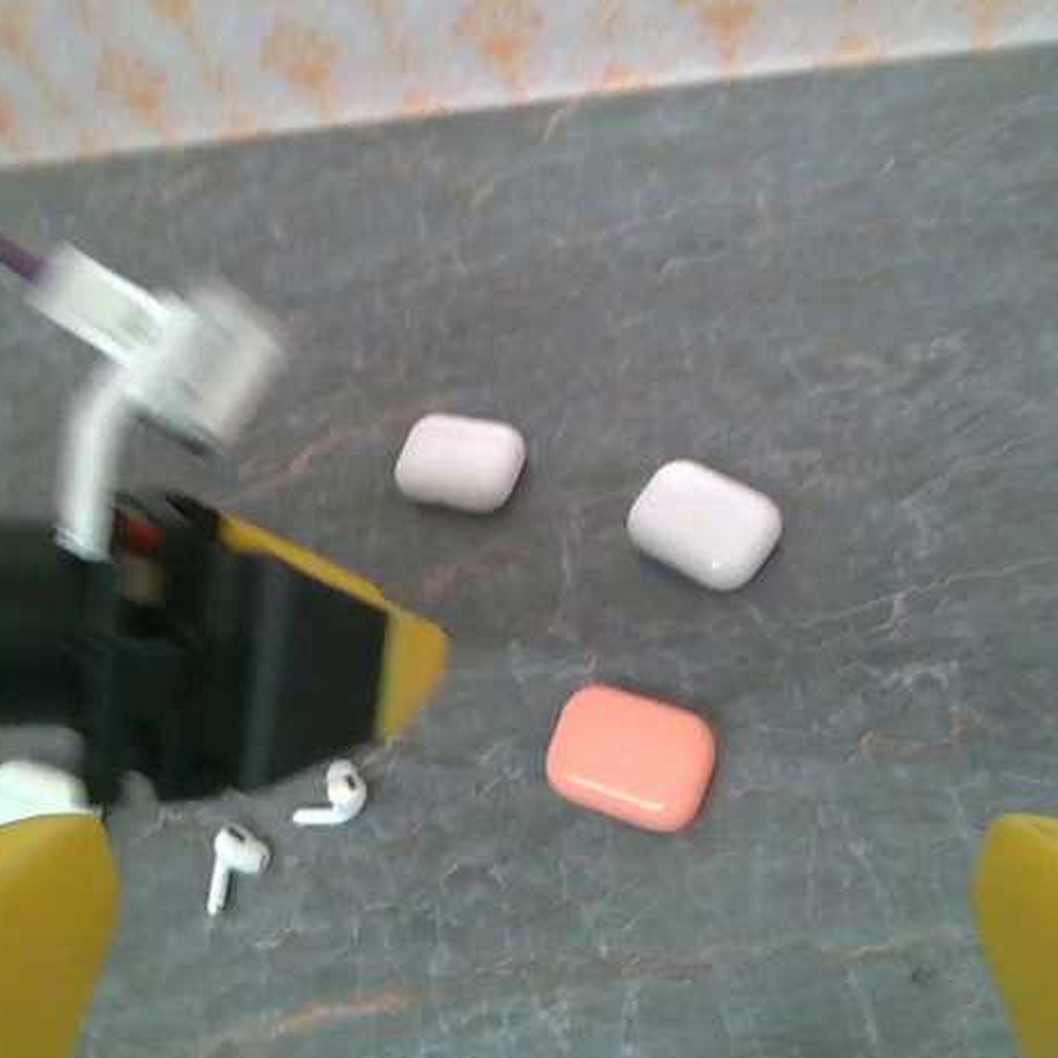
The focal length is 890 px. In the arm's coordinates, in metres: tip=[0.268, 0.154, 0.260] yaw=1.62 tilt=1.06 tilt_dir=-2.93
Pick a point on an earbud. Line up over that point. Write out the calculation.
Earbud: pixel (344, 783)
Going straight down, the gripper lands at: (751, 1019)
Gap right in the image ≈ -0.147 m
Gap up in the image ≈ 0.084 m
Image right, in the arm's axes = (cos(yaw), sin(yaw)) = (cos(1.62), sin(1.62)) = (-0.049, 0.999)
Image up, in the arm's axes = (-sin(yaw), cos(yaw)) = (-0.999, -0.049)
Move = gap right * image right + gap up * image up = -0.147 * (-0.049, 0.999) + 0.084 * (-0.999, -0.049) = (-0.077, -0.151) m
New position = tip + move = (0.268, 0.154) + (-0.077, -0.151) = (0.191, 0.003) m
Length of the move = sqrt((-0.077)^2 + (-0.151)^2) = 0.169 m
Lined up to begin with (within 0.02 m)? 0.169 >= 0.02, so no
